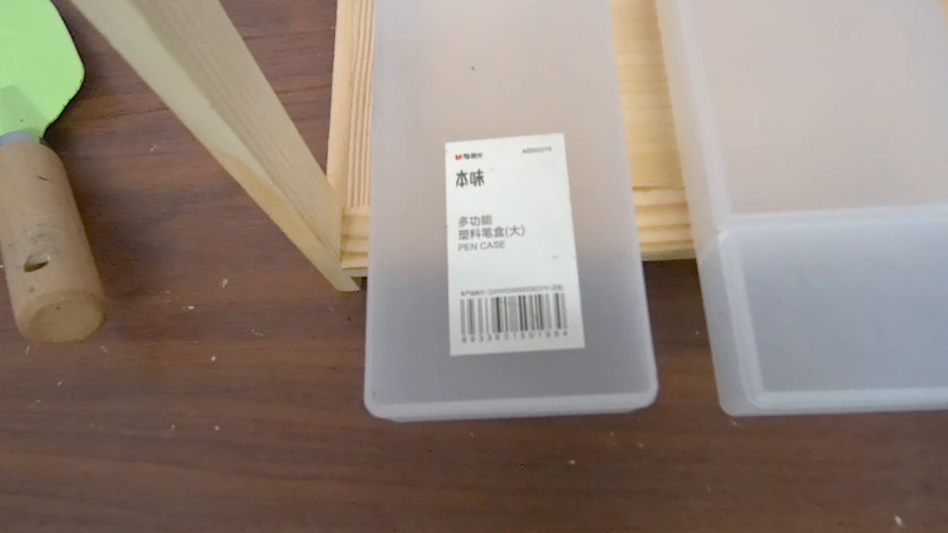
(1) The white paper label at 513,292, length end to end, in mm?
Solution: 54
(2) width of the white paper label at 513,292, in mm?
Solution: 32
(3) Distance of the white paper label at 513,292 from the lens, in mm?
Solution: 135
